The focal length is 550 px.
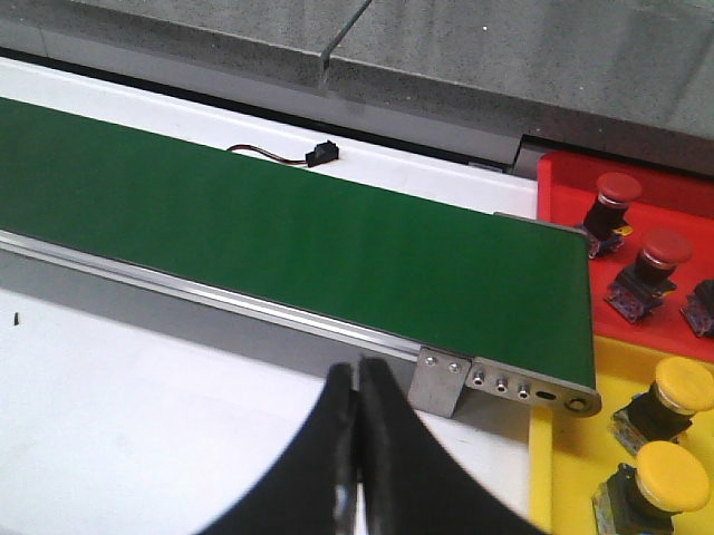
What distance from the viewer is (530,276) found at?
402 millimetres

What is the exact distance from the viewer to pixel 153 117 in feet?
2.095

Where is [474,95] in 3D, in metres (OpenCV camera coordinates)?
(0.124, -0.164, 0.566)

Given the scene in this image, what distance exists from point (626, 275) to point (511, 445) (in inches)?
7.12

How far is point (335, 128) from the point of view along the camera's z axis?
0.653 m

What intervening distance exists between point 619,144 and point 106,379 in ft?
1.672

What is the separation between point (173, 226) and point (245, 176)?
0.080m

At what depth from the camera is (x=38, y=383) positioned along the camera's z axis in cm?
38.5

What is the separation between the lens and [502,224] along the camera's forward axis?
0.442 meters

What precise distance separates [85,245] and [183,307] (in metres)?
0.091

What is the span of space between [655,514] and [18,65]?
79.6 centimetres

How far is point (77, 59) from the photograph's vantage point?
2.257ft

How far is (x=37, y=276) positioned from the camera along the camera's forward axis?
17.85 inches

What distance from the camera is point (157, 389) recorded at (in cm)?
38.9

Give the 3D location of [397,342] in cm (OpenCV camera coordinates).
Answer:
(2.9, 5.7, 35.5)

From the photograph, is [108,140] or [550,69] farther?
[550,69]

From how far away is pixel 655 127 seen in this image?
0.533 metres

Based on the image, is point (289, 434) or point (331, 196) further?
point (331, 196)

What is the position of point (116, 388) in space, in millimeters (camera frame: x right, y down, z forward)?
(-166, 93, 387)

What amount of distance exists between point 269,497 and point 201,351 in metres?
0.365

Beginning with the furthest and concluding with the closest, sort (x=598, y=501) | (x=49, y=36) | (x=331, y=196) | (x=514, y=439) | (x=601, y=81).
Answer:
(x=49, y=36) → (x=601, y=81) → (x=331, y=196) → (x=514, y=439) → (x=598, y=501)

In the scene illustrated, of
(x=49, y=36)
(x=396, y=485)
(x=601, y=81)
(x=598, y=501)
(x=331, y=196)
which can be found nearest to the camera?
(x=396, y=485)

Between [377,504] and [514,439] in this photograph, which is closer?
[377,504]
